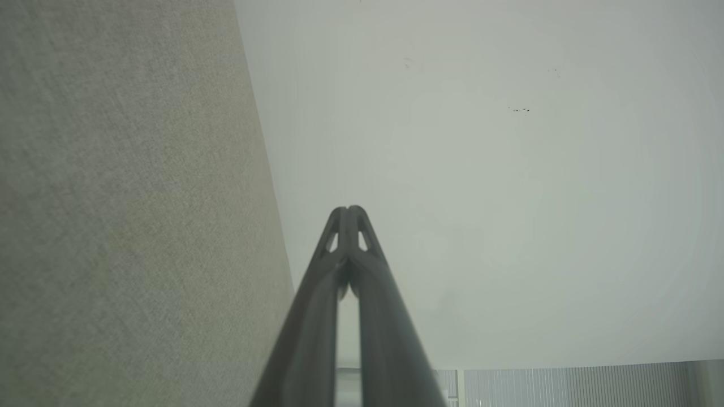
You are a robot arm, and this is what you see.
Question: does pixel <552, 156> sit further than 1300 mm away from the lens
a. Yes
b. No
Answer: b

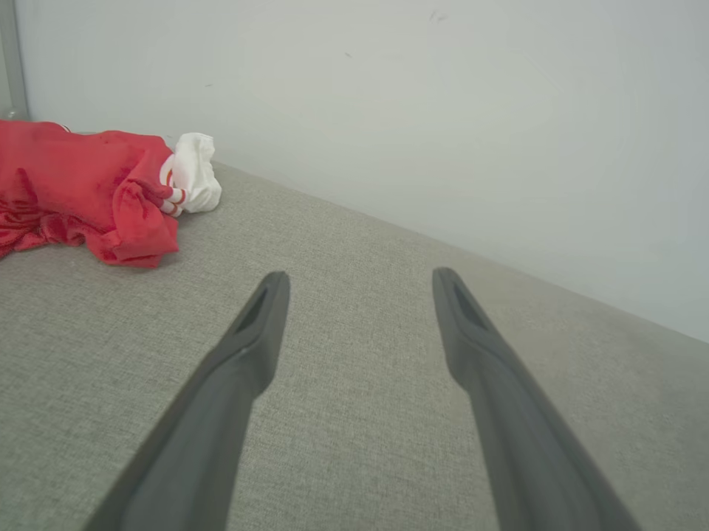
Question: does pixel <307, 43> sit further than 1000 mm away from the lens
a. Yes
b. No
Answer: b

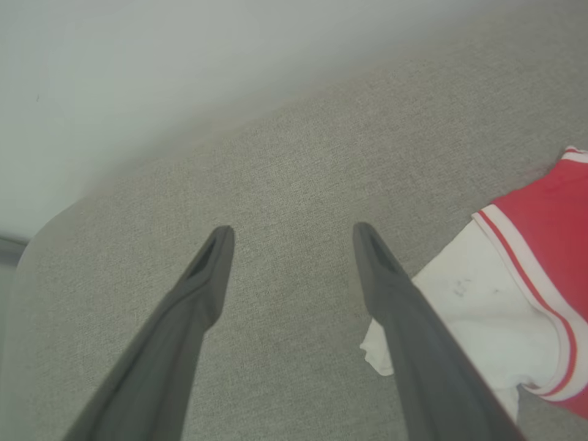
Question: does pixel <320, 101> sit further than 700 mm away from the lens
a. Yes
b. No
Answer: b

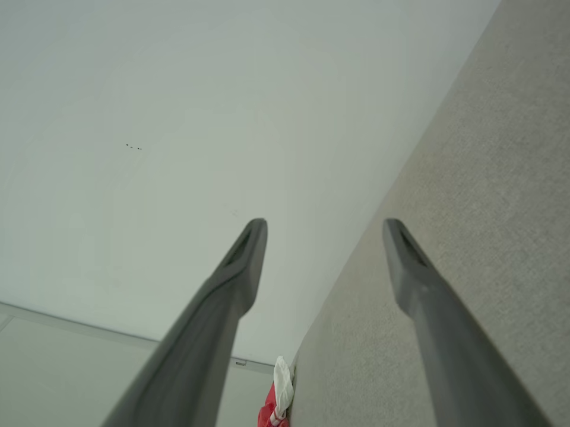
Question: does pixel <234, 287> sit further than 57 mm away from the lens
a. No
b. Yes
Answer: b

